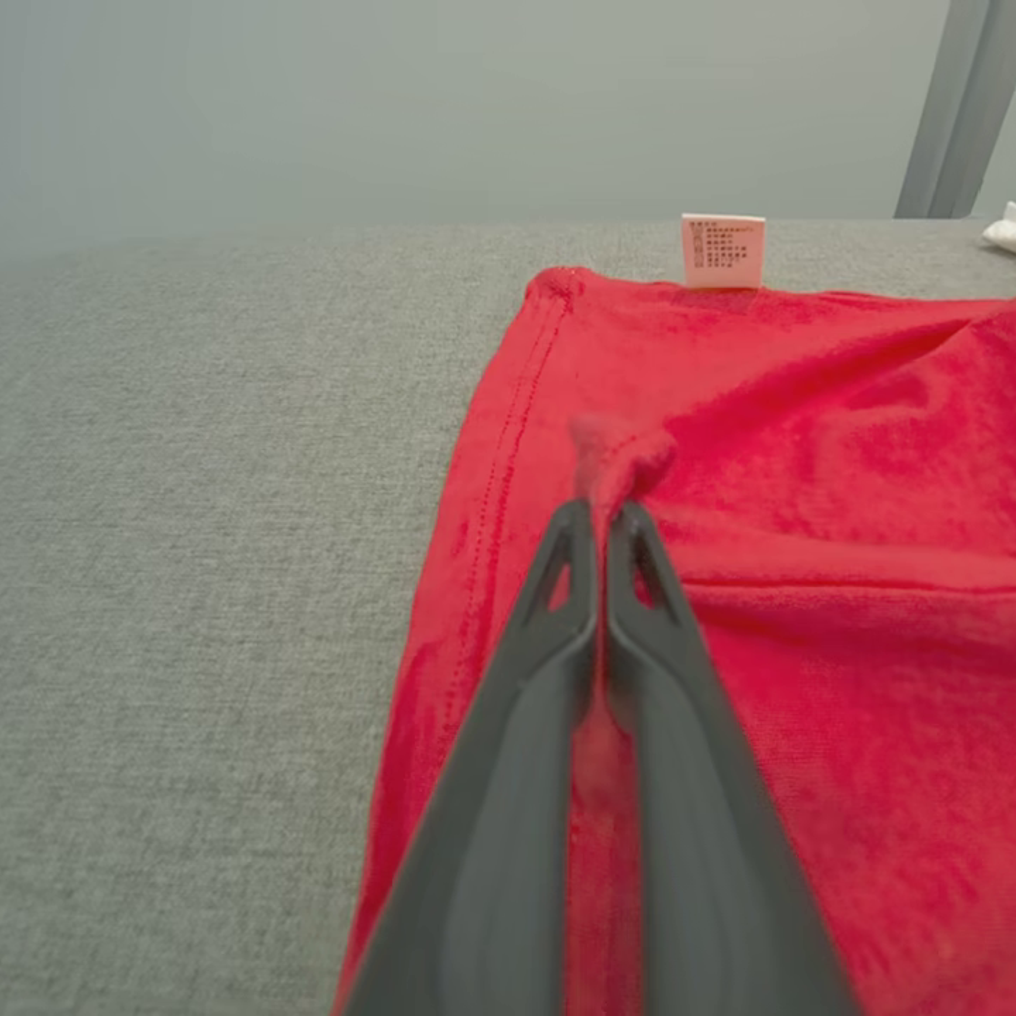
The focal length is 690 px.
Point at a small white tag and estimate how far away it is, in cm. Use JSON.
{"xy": [720, 237], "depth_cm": 22.2}
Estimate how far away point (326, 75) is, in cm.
54.1
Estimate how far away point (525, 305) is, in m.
0.242
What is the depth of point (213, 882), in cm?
11.9
